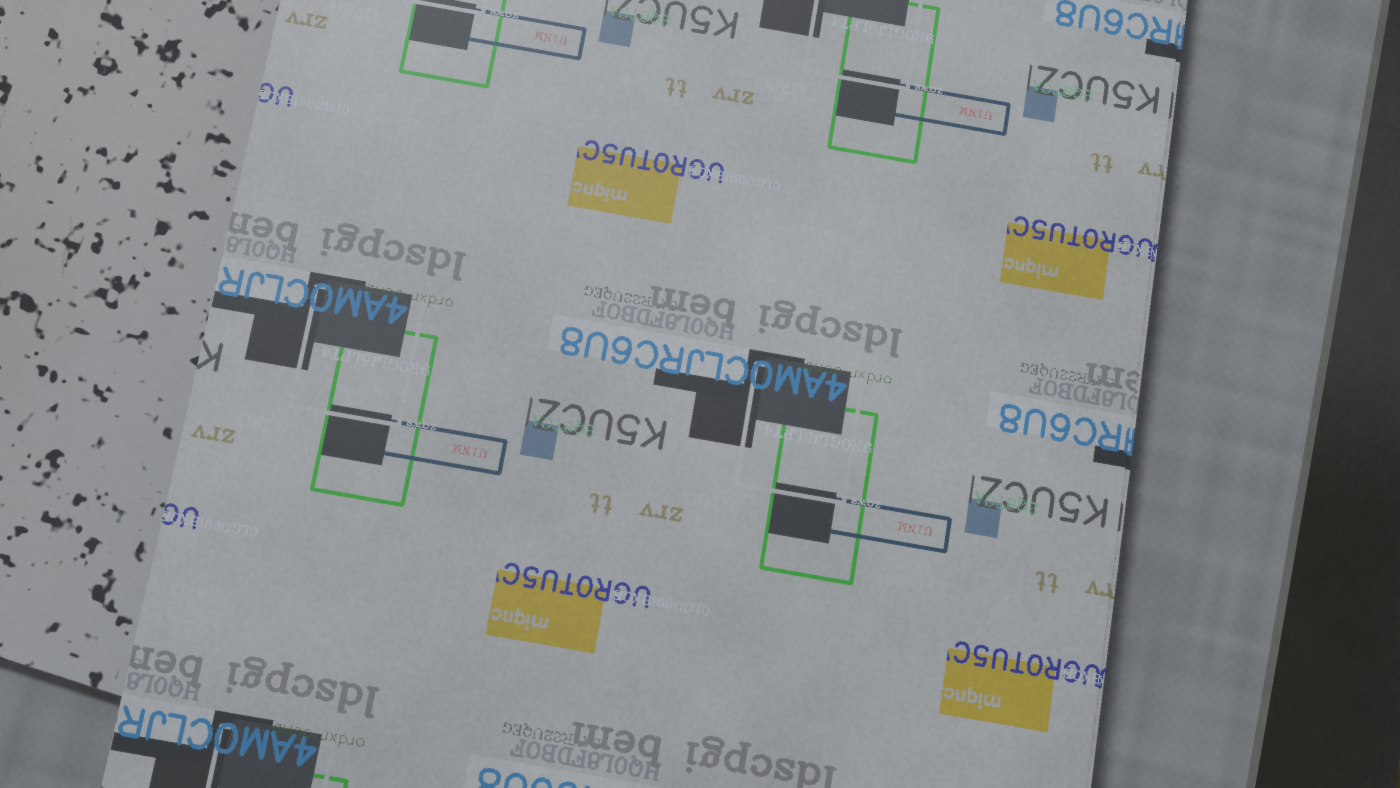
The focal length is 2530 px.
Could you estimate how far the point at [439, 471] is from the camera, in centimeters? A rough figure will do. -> That's 41 cm.
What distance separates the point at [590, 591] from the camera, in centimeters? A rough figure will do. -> Close to 40 cm.
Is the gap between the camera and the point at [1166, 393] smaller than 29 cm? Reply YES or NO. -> NO.
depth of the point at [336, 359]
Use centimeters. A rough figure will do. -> Close to 41 cm.
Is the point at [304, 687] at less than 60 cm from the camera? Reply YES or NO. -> YES.
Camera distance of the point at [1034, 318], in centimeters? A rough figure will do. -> That's 42 cm.
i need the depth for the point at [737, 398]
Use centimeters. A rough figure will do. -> Approximately 41 cm.
